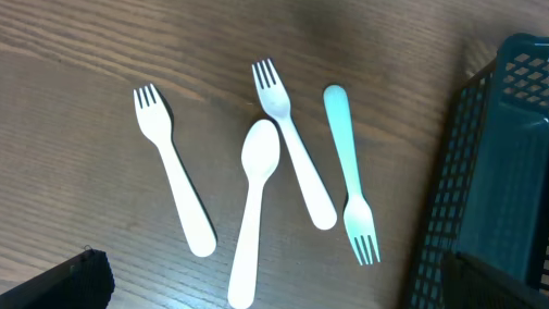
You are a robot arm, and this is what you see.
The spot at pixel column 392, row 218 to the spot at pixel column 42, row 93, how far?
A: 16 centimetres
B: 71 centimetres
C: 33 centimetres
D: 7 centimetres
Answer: C
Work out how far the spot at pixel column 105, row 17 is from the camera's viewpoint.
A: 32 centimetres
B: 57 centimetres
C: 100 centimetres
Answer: A
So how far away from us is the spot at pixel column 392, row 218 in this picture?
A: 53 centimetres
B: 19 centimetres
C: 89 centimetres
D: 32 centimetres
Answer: D
